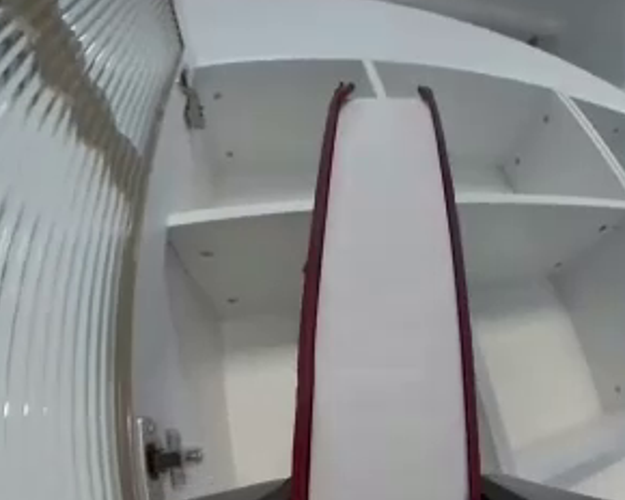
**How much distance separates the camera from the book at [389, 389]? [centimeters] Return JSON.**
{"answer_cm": 7.2}

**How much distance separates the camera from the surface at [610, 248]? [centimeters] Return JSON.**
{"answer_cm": 43.0}

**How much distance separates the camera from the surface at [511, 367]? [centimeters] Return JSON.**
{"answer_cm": 47.4}

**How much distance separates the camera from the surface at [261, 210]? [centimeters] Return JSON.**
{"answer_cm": 34.3}

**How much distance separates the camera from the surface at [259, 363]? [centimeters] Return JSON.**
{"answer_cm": 49.3}

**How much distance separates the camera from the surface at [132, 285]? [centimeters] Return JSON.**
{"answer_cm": 24.4}

